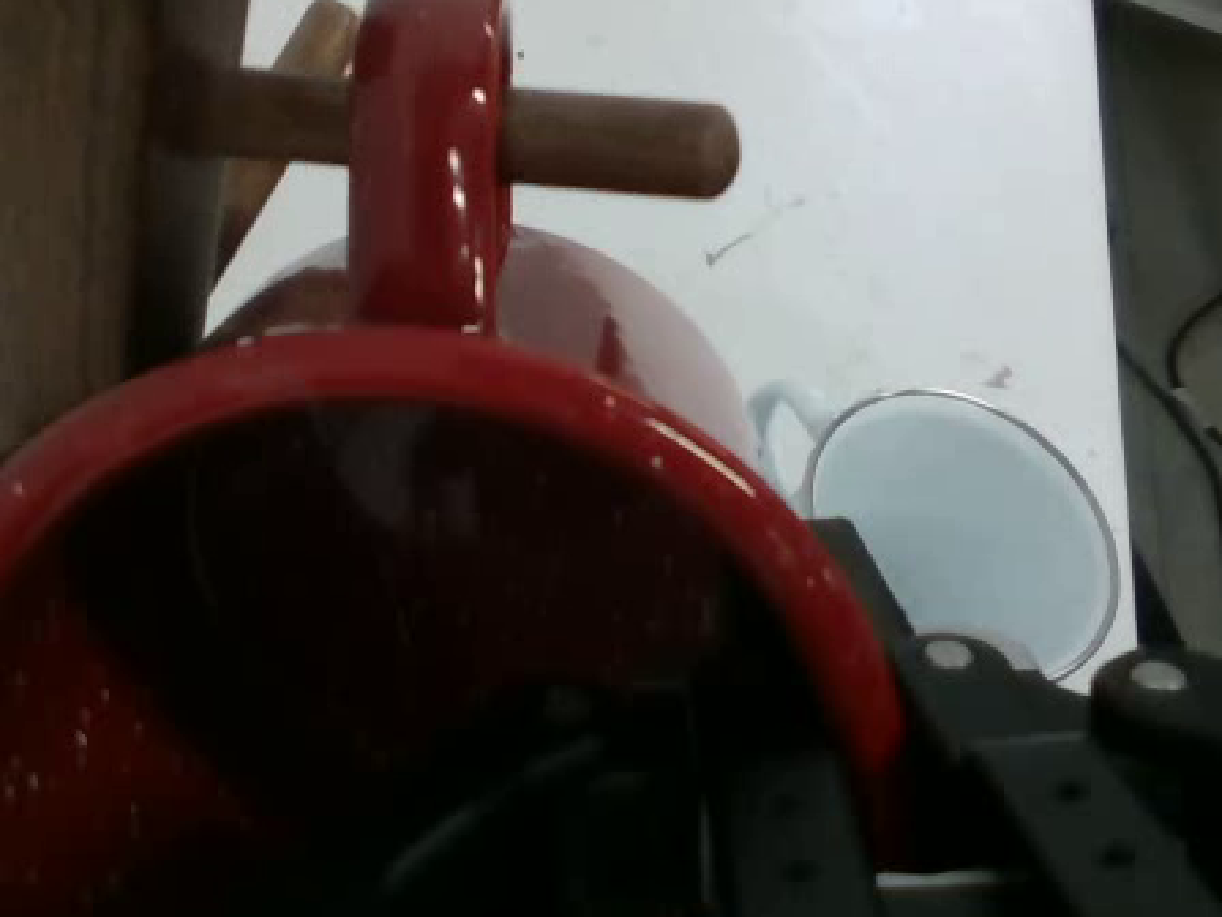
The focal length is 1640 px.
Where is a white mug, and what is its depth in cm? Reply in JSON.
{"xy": [980, 525], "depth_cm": 44.1}
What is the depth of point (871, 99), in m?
0.588
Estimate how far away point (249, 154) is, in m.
0.168
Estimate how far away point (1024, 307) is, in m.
0.556
